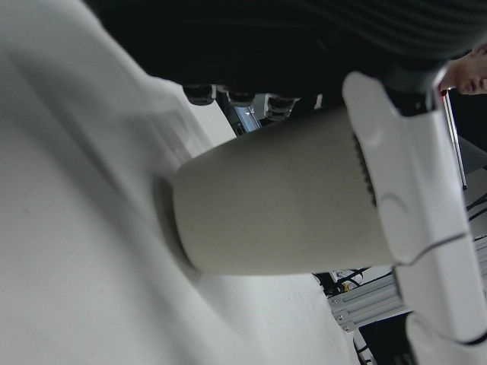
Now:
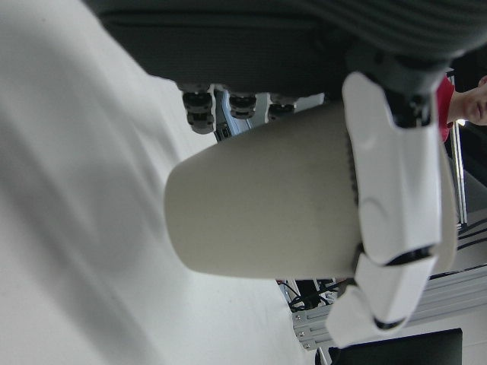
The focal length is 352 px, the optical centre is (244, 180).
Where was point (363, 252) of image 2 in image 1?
on the gripper
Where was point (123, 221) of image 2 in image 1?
hidden
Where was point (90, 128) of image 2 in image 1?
[168, 157]
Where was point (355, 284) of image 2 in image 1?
on the gripper
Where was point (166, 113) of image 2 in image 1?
[205, 127]
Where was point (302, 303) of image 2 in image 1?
[336, 288]
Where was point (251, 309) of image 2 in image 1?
[302, 303]
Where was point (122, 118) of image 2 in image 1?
[183, 141]
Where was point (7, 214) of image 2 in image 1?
[146, 255]
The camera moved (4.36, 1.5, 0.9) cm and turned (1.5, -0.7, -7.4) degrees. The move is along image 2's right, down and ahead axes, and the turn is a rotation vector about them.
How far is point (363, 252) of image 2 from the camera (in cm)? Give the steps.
Match in image 1: it moves with the camera, so can't triangulate
Depth ≈ 9.3 cm
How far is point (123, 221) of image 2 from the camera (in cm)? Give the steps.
Match in image 1: hidden, so can't triangulate
Depth ≈ 19.0 cm
